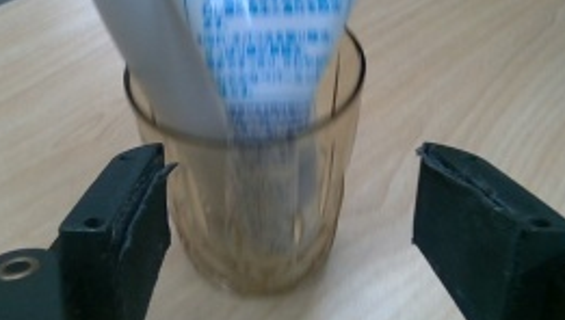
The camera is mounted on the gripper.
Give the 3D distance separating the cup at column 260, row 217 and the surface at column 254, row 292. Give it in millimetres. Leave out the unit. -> 47
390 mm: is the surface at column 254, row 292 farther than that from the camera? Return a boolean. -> false
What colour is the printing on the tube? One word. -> Blue
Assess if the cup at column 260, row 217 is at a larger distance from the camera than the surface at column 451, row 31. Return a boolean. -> false
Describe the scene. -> A clear, amber-tinted cup stands on a light wooden surface, holding a tube covered in printed text and a plain pale item beside it. Two dark gripper jaws are open on either side of the cup. The image is a little blurry.
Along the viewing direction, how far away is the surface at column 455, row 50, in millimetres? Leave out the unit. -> 319
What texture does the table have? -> Light wood grain
